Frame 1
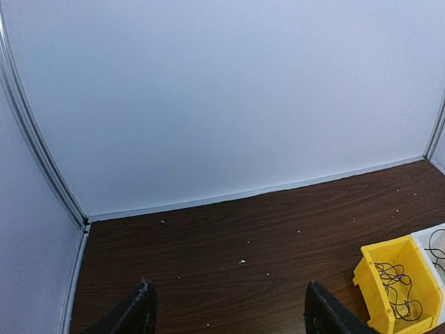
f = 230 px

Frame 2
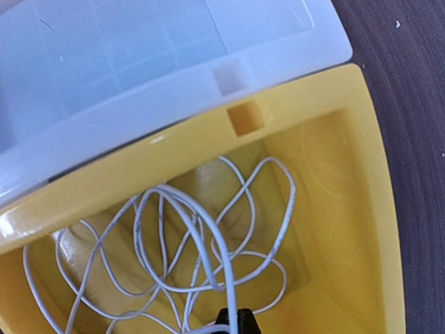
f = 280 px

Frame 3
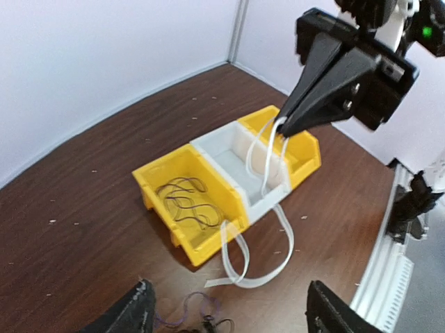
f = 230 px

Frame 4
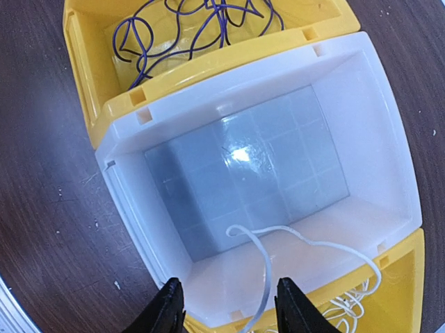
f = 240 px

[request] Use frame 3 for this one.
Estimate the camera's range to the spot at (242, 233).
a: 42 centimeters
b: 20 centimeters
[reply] a: 42 centimeters
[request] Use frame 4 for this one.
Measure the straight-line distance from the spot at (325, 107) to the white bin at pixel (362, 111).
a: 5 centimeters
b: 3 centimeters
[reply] a: 5 centimeters
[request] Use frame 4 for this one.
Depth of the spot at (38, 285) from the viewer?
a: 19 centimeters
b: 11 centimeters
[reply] a: 19 centimeters
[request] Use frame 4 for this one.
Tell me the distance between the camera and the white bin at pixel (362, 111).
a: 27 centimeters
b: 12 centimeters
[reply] b: 12 centimeters
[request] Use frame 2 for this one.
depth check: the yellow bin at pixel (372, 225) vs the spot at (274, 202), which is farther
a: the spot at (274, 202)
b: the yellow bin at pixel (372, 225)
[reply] a: the spot at (274, 202)
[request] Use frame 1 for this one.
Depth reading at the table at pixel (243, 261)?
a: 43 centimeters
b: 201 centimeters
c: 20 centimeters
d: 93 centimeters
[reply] a: 43 centimeters
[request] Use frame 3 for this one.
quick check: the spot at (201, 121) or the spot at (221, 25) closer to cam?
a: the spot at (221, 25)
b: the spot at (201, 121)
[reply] b: the spot at (201, 121)
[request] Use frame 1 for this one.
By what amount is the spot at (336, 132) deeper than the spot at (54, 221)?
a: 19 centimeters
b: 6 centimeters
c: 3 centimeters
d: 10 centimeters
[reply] d: 10 centimeters
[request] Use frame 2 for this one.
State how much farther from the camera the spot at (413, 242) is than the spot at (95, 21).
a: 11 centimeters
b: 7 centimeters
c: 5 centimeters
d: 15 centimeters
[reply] c: 5 centimeters
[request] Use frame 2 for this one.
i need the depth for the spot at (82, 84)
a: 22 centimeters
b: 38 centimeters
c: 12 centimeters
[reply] c: 12 centimeters
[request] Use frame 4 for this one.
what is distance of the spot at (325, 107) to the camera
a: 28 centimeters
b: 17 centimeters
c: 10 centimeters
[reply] b: 17 centimeters
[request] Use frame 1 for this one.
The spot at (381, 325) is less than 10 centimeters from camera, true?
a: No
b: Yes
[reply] a: No
